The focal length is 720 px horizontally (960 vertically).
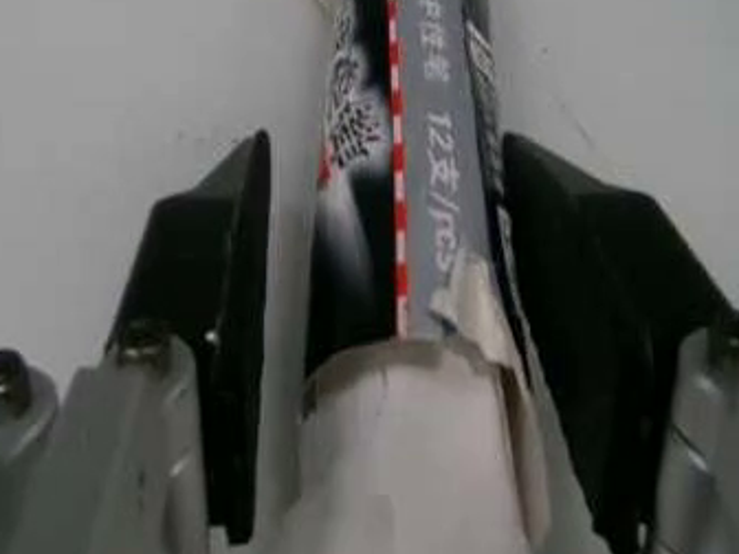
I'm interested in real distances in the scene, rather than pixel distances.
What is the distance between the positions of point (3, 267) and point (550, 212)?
99 millimetres

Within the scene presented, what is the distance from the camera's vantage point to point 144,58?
155 mm

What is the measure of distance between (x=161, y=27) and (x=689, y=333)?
12.1 centimetres

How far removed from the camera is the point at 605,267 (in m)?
0.096

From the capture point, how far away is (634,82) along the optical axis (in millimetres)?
158

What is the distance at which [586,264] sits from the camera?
3.99 inches

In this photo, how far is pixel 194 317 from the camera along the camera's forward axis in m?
0.090

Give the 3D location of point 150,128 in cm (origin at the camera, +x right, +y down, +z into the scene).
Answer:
(-4.6, -2.4, 14.6)

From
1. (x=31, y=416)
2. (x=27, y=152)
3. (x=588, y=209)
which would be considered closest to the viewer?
(x=31, y=416)

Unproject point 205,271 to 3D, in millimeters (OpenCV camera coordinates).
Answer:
(-22, -1, 96)

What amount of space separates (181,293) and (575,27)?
11.1 centimetres

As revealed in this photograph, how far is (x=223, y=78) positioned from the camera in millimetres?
153

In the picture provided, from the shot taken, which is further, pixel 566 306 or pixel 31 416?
pixel 566 306

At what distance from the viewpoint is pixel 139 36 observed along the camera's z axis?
0.518 ft

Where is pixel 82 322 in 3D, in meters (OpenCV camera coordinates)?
(-0.052, 0.006, 0.126)

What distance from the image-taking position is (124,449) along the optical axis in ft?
0.233

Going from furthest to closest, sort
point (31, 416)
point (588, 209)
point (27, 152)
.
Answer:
point (27, 152), point (588, 209), point (31, 416)

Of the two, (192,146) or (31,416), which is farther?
(192,146)

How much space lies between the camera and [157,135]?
0.146 metres

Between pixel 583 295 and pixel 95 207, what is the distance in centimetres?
9.2
